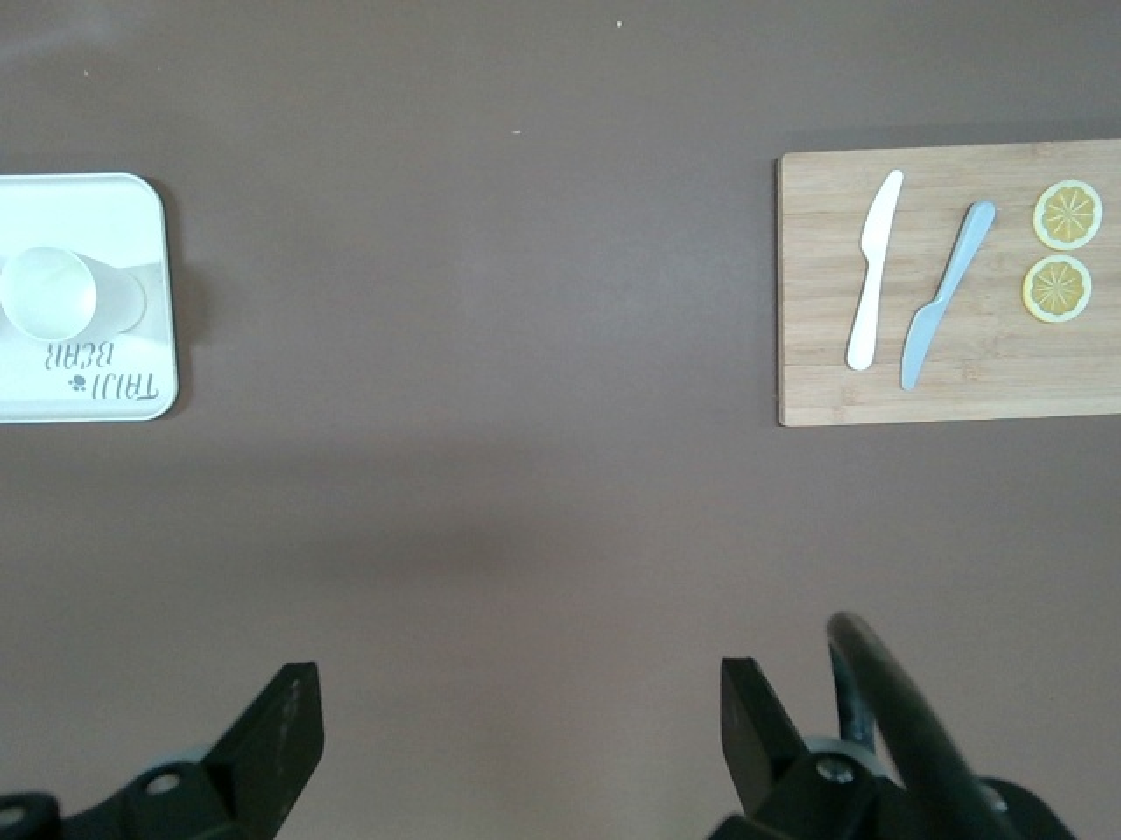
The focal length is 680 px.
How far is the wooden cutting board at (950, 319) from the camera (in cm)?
59.5
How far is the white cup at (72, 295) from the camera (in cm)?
55.3
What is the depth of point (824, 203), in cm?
58.5
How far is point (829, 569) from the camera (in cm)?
63.3
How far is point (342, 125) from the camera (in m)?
0.595
